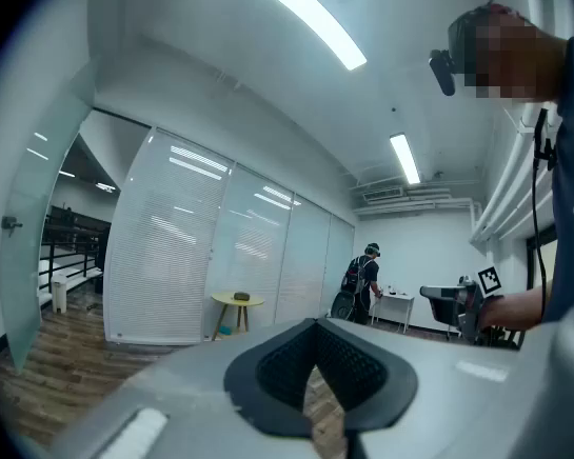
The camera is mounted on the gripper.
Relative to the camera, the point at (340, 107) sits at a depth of 208.0 cm.
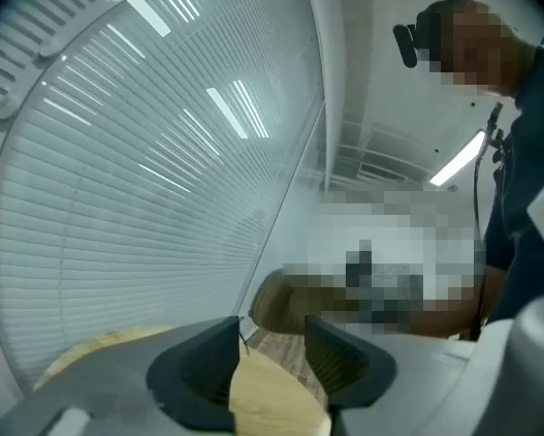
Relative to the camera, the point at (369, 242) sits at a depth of 315.5 cm.
